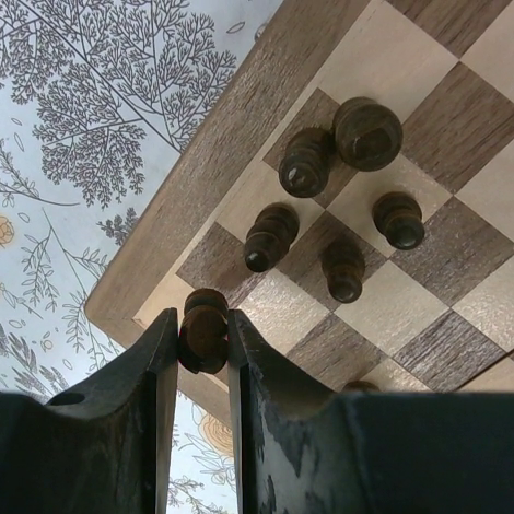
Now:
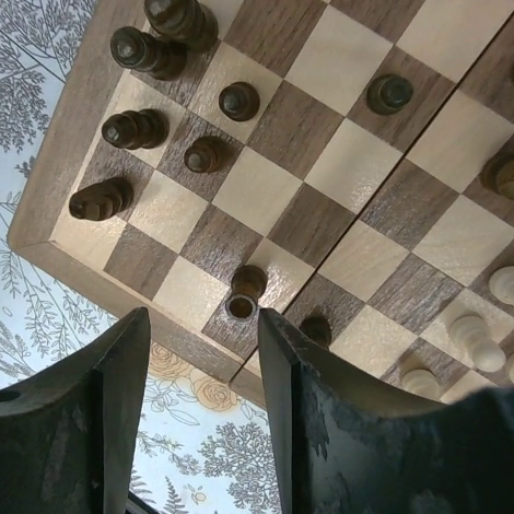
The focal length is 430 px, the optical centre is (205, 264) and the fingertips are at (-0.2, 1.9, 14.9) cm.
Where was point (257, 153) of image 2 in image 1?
[401, 270]
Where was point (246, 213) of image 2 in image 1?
[373, 330]
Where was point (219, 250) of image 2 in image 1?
[331, 361]
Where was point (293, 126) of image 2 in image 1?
[453, 248]
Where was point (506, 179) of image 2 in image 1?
out of view
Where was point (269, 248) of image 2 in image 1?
[392, 369]
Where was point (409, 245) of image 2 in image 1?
out of view
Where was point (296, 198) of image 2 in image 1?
[438, 323]
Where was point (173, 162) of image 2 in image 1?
[297, 263]
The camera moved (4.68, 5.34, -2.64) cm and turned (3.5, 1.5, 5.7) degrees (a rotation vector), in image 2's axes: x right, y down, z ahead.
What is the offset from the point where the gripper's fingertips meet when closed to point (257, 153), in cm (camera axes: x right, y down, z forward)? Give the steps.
Same point in image 1: (401, 270)
Lens distortion: small
Corrected for the turn = (401, 270) rotated by (-3.5, -1.5, -5.7) degrees = (389, 277)
Shift in x = 389 - 257 = 132 px
Pixels from centre = 389 - 205 = 184 px
Depth = (focal length × move right - pixels from centre × move ahead) / shift = (430 × 4.68 - 184 × (-2.64)) / 132 = (2012.4 - (-485.76)) / 132 = 2498.16 / 132 = 18.9 cm
Right of the camera = (x - centre x) × depth / focal length = (257 - 205) × 18.9 / 430 = 2.3 cm
Down from the camera = (y - centre y) × depth / focal length = (153 - 264) × 18.9 / 430 = -4.9 cm
From the fingertips = (right, down, depth) - fingertips = (2.3, -4.9, 18.9) - (-0.2, 1.9, 14.9) = (2.5, -6.8, 4.0) cm
Between the fingers? no
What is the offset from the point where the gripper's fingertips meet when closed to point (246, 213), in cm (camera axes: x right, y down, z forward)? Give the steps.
Same point in image 1: (373, 330)
Lens distortion: small
Corrected for the turn = (373, 330) rotated by (-3.5, -1.5, -5.7) degrees = (369, 340)
Shift in y = 340 - 213 = 127 px
Pixels from centre = 340 - 264 = 76 px
Depth = (focal length × move down - pixels from centre × move ahead) / shift = (430 × 5.34 - 76 × (-2.64)) / 127 = (2296.2 - (-200.64)) / 127 = 2496.84 / 127 = 19.7 cm
Right of the camera = (x - centre x) × depth / focal length = (246 - 205) × 19.7 / 430 = 1.9 cm
Down from the camera = (y - centre y) × depth / focal length = (213 - 264) × 19.7 / 430 = -2.3 cm
From the fingertips = (right, down, depth) - fingertips = (1.9, -2.3, 19.7) - (-0.2, 1.9, 14.9) = (2.1, -4.2, 4.8) cm
Between the fingers? no
